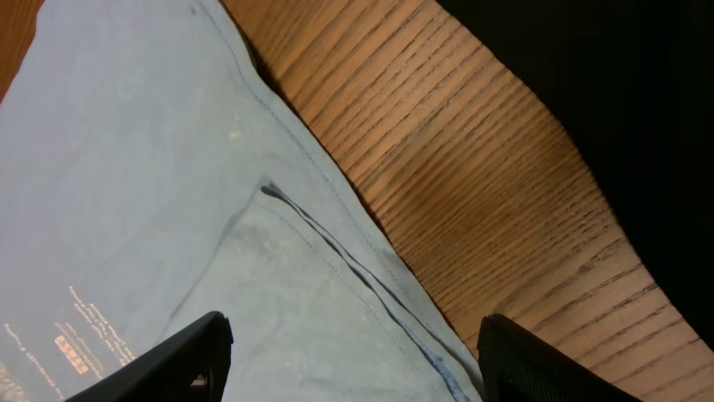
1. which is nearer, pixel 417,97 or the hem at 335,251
pixel 417,97
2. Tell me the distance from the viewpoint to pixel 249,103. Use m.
0.197
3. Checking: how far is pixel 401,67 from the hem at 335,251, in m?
0.101
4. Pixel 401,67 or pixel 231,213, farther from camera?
pixel 231,213
